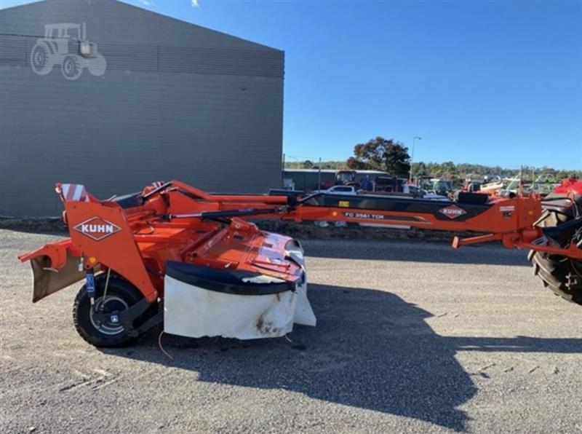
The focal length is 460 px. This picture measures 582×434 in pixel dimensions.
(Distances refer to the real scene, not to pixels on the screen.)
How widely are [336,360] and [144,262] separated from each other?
1873mm

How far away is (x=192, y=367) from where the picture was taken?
3.68 metres

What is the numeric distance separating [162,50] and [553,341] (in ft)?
48.2

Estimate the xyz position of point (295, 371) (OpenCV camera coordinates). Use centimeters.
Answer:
(3, 123, 366)

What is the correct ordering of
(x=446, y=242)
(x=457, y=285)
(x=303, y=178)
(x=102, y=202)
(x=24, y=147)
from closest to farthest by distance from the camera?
1. (x=102, y=202)
2. (x=457, y=285)
3. (x=446, y=242)
4. (x=24, y=147)
5. (x=303, y=178)

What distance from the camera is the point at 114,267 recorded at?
3896mm

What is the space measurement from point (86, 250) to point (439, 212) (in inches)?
130

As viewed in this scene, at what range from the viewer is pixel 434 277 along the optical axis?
23.5 ft

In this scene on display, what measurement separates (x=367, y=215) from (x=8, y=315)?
3889mm

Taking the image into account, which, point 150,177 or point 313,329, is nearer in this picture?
point 313,329

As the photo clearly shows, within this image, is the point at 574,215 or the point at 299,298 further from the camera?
the point at 574,215

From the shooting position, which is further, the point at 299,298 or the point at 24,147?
the point at 24,147

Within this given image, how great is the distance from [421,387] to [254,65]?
14.0 metres

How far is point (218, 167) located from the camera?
1574 cm

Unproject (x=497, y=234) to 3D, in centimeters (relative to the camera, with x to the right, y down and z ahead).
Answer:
(207, 17, 460)

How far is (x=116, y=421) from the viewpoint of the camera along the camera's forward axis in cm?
289

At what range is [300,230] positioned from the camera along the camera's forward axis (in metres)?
11.6

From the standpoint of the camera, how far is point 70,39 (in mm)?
15281

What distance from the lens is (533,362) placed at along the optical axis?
155 inches

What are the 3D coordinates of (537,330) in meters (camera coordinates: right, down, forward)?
(2.56, 1.17, 4.75)

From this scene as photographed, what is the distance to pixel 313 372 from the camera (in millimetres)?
3633

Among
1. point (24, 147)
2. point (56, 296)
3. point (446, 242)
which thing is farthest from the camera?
point (24, 147)

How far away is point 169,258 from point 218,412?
1554mm
